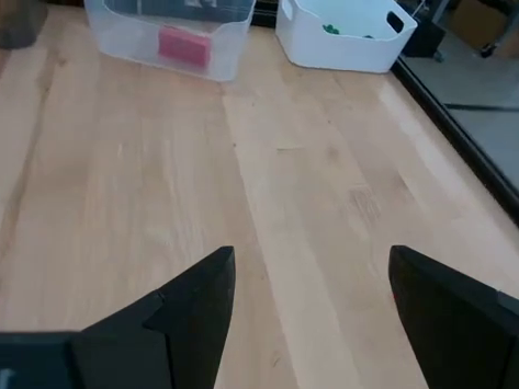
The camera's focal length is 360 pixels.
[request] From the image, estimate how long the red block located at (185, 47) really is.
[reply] 5.9 cm
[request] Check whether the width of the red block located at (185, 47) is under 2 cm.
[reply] No
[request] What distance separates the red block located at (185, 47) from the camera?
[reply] 41.4 cm
